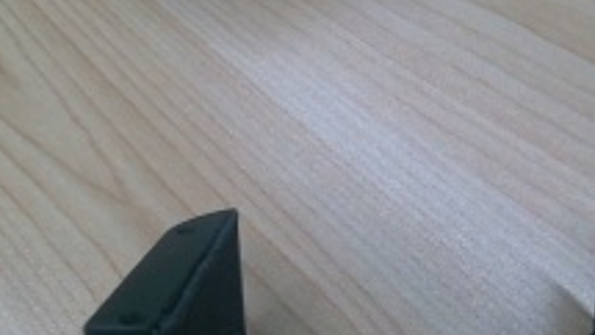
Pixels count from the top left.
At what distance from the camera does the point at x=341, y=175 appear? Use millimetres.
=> That's 120 millimetres.
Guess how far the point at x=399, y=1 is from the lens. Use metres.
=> 0.148 metres, roughly.
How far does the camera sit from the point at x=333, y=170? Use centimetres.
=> 12.1 centimetres, roughly.
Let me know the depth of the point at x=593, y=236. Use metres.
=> Depth: 0.107 metres.
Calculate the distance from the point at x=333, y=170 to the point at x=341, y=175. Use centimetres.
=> approx 0.2 centimetres
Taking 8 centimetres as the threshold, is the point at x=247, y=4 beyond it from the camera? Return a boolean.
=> true
